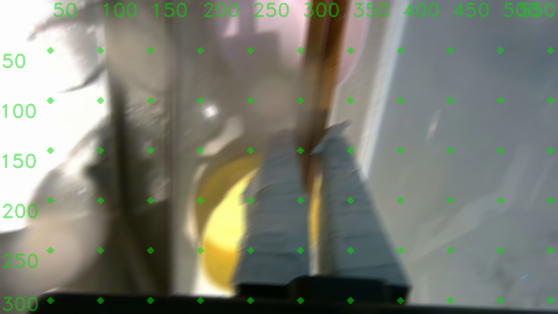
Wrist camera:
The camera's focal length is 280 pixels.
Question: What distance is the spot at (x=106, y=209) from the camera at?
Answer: ~40.4 centimetres

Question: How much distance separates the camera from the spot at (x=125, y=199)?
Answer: ~40.8 centimetres

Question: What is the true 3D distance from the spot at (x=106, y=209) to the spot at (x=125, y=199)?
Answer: ~2.9 centimetres

